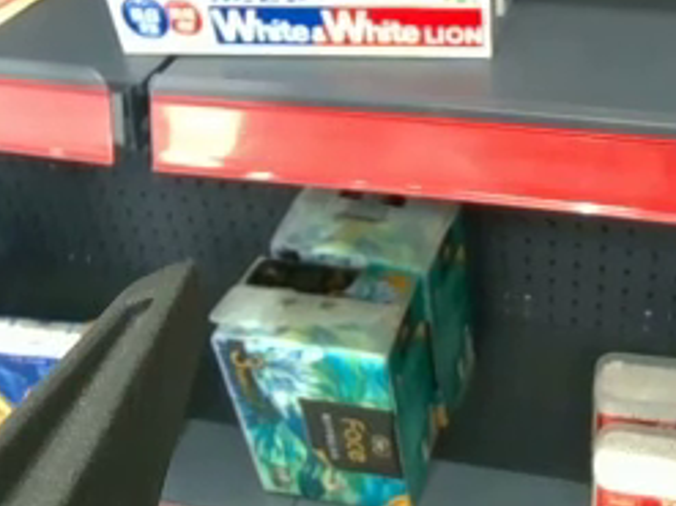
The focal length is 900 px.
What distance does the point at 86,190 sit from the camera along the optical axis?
3.331 ft

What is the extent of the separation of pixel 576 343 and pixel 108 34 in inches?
20.46

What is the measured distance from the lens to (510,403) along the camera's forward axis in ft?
2.72

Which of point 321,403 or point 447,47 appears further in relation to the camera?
point 321,403

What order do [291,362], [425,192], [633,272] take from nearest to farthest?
[425,192] → [291,362] → [633,272]

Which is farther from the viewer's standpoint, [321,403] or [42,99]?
[321,403]

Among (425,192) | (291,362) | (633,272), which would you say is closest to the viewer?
(425,192)

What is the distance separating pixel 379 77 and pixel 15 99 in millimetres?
209

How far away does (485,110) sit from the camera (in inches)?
17.49

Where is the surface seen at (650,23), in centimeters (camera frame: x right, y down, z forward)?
(17.8, -13.1, 50.9)

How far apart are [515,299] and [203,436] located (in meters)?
0.33

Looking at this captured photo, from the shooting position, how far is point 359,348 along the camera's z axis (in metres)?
0.64

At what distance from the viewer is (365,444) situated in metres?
0.70

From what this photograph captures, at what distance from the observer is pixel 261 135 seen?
19.47 inches

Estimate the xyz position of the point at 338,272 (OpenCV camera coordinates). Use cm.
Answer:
(0.2, 1.6, 70.6)

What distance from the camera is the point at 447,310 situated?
2.553 ft

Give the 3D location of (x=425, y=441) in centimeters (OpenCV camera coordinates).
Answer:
(7.5, 16.2, 76.1)

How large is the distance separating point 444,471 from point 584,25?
1.359 feet

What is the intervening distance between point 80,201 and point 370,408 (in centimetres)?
49.1

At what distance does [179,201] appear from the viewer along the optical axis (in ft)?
3.20

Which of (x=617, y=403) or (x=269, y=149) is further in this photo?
(x=617, y=403)

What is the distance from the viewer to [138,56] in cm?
54.8

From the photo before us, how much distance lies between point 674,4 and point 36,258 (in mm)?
806
